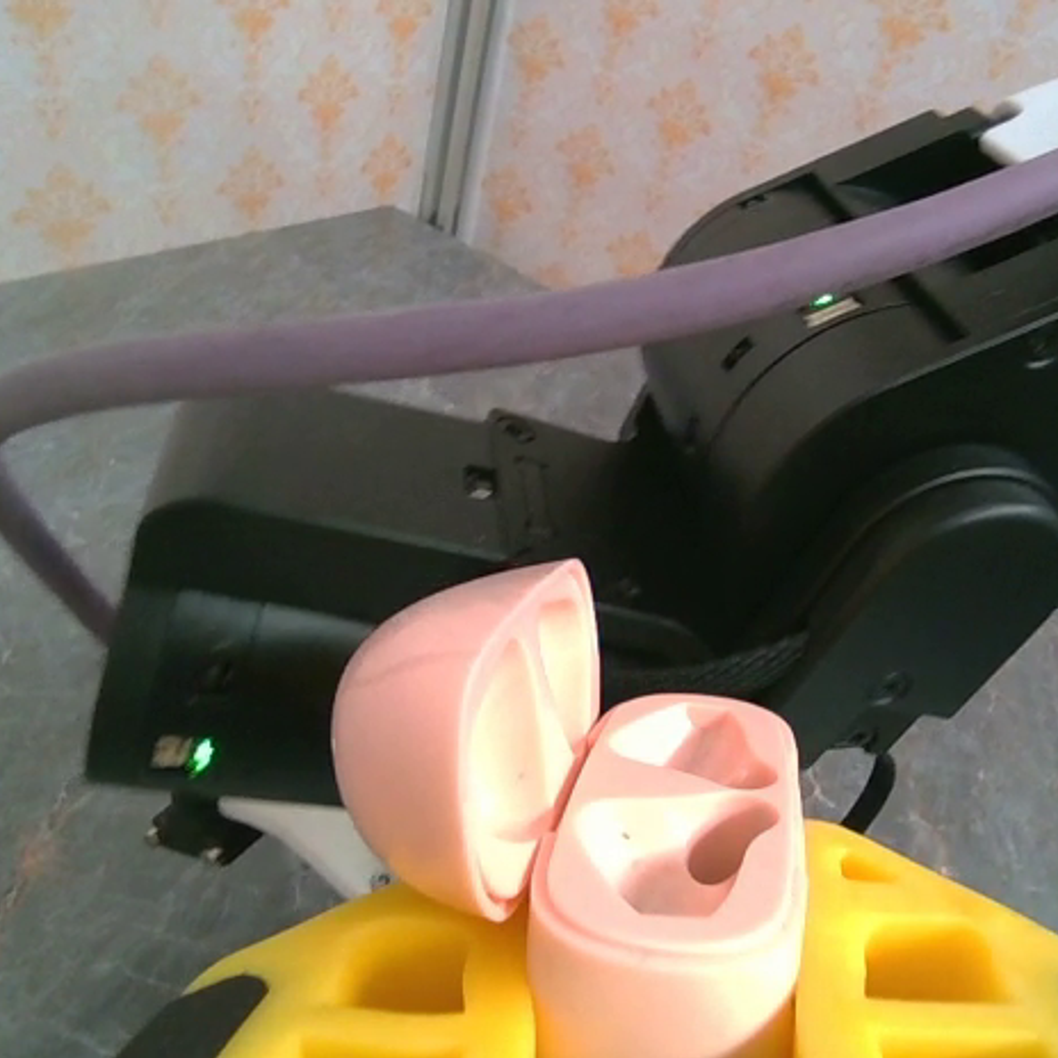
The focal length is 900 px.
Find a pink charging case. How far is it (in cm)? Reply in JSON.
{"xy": [646, 826], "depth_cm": 7.4}
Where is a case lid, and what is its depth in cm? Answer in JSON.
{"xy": [468, 701], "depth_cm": 6.2}
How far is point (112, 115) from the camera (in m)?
0.55
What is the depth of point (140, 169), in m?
0.59
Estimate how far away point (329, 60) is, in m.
0.67
